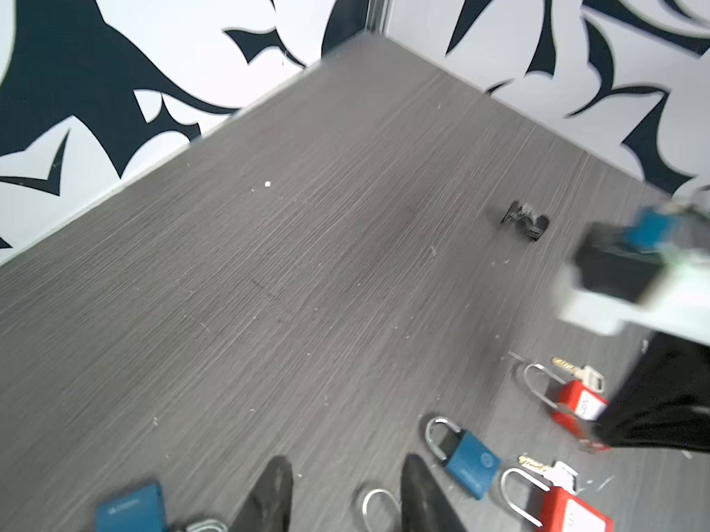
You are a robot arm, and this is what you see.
Treating the image as a 2D array with row 0 at the bottom, is the key located at column 590, row 379 in a higher-numbered row than the blue padlock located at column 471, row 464?
a: yes
b: no
=> a
Drawing a vertical line through the key located at column 590, row 379, how many of the blue padlock and the key located at column 590, row 379 lie strictly to its right in the picture: none or one?
a: one
b: none
=> b
If the blue padlock tows the key located at column 590, row 379 behind it, which way is the pair heading in the image, right or left?
a: right
b: left
=> b
Viewing this photo on a small screen that starts at the top and scrolls down, which of the blue padlock or the key located at column 590, row 379 comes into view first?
a: the blue padlock
b: the key
=> b
